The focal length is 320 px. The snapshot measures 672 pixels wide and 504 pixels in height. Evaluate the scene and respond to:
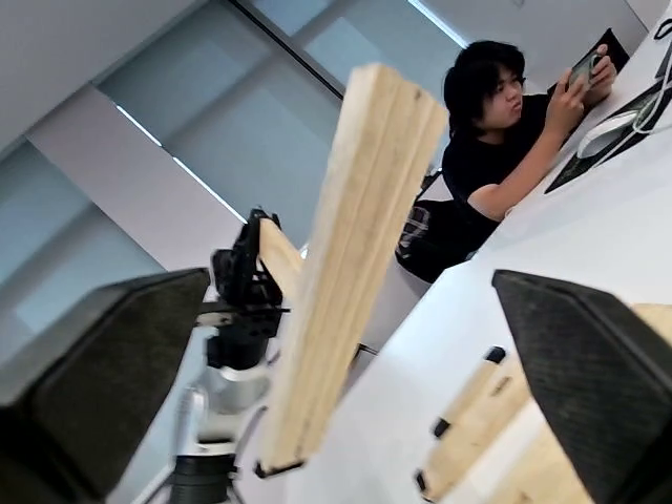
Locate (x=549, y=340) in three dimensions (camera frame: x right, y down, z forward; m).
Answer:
(0.045, 0.016, 0.069)

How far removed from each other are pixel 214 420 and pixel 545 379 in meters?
0.373

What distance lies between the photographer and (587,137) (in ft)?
2.208

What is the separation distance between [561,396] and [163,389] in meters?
0.085

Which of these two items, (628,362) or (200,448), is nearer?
(628,362)

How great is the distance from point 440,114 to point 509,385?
296mm

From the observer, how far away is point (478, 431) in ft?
0.979

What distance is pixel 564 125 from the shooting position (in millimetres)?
796

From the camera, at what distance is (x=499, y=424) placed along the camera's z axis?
28.2 centimetres

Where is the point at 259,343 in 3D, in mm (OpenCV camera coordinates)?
(-87, 83, 343)

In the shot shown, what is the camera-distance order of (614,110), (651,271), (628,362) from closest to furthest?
(628,362) < (651,271) < (614,110)

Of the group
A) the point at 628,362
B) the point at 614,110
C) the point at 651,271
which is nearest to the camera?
the point at 628,362

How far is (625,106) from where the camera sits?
715 mm

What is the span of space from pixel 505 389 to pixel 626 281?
6.34 inches

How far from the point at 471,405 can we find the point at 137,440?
34.8 cm

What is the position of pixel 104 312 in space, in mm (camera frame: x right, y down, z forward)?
(-43, 8, 58)

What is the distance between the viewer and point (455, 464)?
0.951 ft

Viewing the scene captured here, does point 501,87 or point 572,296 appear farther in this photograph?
point 501,87

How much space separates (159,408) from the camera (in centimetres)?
7.0

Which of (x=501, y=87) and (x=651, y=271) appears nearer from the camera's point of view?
(x=651, y=271)

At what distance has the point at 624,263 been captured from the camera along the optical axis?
34.1cm

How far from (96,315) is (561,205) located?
734mm

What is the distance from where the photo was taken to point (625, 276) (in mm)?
324
